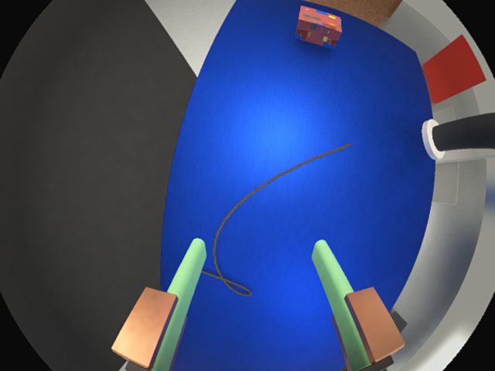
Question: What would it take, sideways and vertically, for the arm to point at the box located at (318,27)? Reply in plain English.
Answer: Shift it 108 millimeters to the right and 304 millimeters up.

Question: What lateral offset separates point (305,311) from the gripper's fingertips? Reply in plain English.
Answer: It's 95 millimeters to the right.

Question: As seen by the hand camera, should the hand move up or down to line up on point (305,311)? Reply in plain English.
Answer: Go down to aim at point (305,311).

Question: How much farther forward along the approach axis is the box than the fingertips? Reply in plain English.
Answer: 145 millimeters in the pointing direction.

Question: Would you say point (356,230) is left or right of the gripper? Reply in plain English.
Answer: Right, no doubt.

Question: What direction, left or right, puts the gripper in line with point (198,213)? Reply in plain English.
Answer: Left, as far as I can tell.

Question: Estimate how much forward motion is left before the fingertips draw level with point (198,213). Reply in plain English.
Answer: 109 millimeters or so.

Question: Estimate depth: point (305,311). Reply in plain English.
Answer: Somewhere near 236 millimeters.

